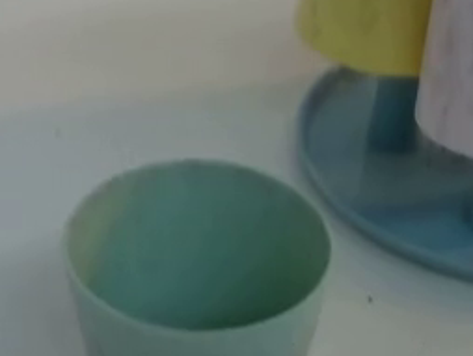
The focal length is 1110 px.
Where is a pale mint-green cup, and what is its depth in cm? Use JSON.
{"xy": [198, 260], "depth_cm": 35.1}
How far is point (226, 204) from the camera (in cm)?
33.9
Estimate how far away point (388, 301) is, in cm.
41.9
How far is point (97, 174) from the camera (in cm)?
46.7
